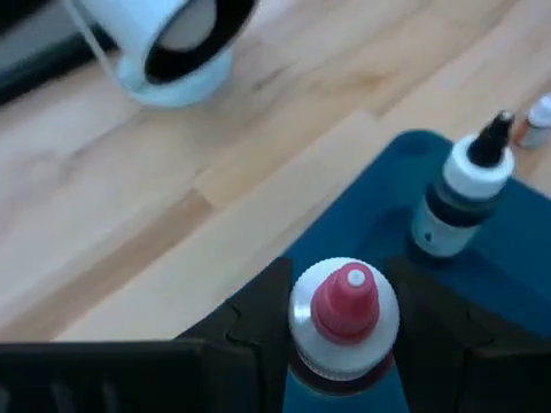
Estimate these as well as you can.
Tell me how far into the scene pixel x=84, y=303 sits, measured from the camera. Report lengths in centimeters. Answer in JSON.
=> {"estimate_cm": 25.1}
Given 6 cm, is the red-capped food coloring bottle located at x=342, y=309 nearer the camera than that? Answer in JSON.
=> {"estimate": false}
Distance, the red-capped food coloring bottle located at x=342, y=309 to the white collar located at x=326, y=358 in centimeters? Answer in JSON.
=> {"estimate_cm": 1.3}
Which is further off, the white collar located at x=326, y=358 or pixel x=4, y=199? Answer in JSON.
=> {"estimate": "pixel x=4, y=199"}
Please report the distance between the lens and the black-tipped bottle located at x=465, y=192. Report lengths in centimeters. Answer in JSON.
=> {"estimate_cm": 16.2}
